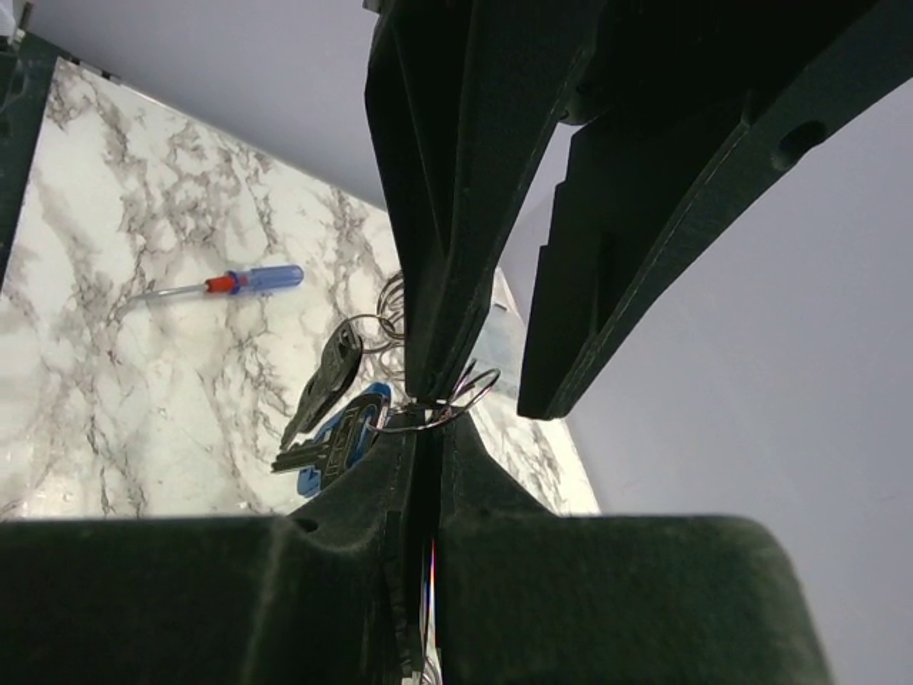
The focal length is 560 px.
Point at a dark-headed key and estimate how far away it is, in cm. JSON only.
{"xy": [340, 360], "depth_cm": 17.3}
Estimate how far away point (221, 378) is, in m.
0.492
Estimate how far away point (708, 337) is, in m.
0.757
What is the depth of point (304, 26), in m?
0.674
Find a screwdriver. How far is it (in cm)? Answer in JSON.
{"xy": [261, 278], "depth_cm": 57.5}
